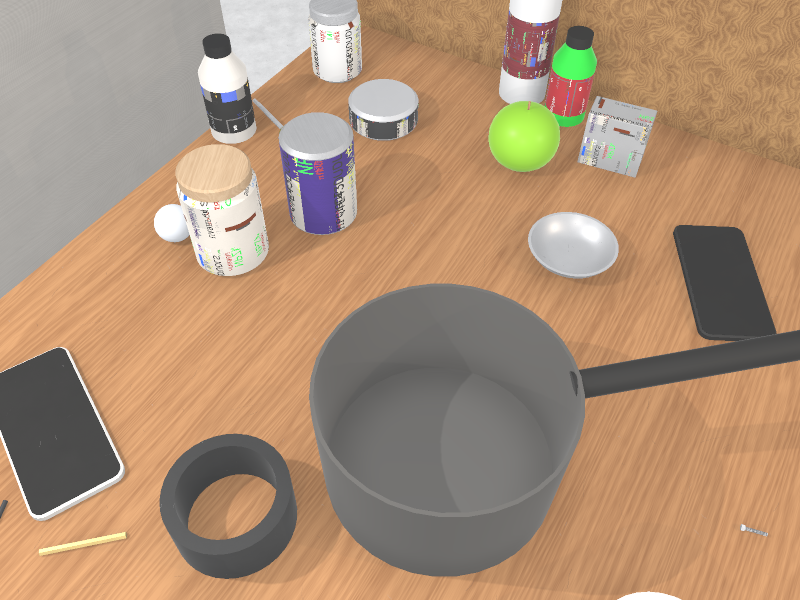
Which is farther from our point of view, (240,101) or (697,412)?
(240,101)

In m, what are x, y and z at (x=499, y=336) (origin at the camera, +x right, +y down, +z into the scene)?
(0.084, 0.031, 0.636)

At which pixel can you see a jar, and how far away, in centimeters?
(335, 39), 93.2 centimeters

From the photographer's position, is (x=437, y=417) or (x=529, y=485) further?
(x=437, y=417)

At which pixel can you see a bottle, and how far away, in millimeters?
[226,91], 851 millimeters

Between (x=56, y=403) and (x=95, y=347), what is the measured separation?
6.9 cm

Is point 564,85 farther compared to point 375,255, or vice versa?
point 564,85

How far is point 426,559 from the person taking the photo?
1.797ft

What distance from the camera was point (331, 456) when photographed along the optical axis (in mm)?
511

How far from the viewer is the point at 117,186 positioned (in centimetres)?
119.3

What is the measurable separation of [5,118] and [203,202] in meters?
0.453

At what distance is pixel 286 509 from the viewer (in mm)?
559

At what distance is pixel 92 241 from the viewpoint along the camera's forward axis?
800 mm

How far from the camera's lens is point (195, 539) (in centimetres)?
54.2

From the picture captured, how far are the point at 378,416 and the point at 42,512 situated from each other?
11.03 inches

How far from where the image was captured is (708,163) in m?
0.887

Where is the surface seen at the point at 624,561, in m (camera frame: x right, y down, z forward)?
(0.174, 0.202, 0.582)

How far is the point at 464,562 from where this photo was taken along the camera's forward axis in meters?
0.552

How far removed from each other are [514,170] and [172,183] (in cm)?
39.1
